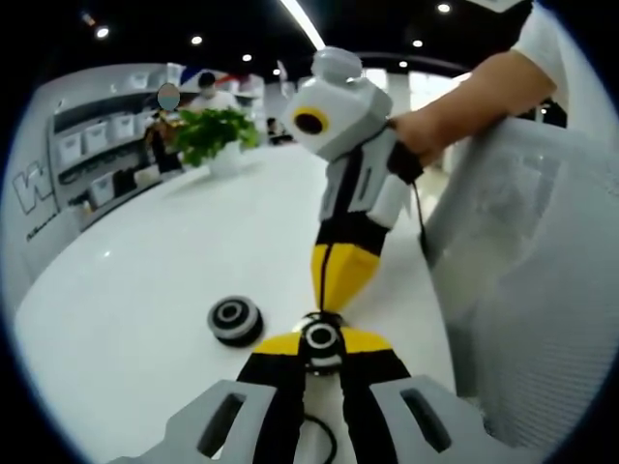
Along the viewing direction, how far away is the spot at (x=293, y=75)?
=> around 401.1 centimeters
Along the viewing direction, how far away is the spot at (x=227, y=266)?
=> around 22.5 centimeters
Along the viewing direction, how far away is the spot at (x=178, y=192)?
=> around 61.2 centimeters
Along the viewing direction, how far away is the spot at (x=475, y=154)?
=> around 17.4 centimeters
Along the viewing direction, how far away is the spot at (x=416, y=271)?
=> around 19.4 centimeters
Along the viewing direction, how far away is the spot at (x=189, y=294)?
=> around 18.3 centimeters
